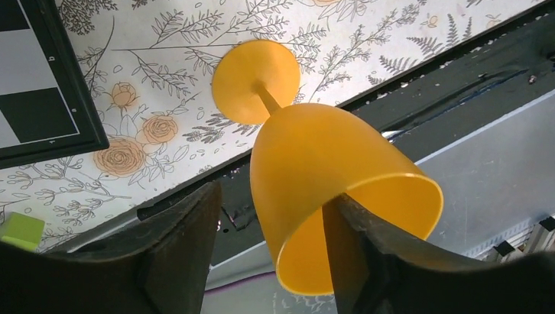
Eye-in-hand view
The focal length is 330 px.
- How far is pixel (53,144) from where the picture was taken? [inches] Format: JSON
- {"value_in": 8.7}
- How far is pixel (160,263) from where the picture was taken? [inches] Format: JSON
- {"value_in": 2.9}
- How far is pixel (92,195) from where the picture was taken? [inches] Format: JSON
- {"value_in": 11.1}
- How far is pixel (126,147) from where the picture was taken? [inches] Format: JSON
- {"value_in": 10.4}
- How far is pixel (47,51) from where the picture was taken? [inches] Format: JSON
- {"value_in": 7.4}
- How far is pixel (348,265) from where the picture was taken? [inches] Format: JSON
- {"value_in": 3.7}
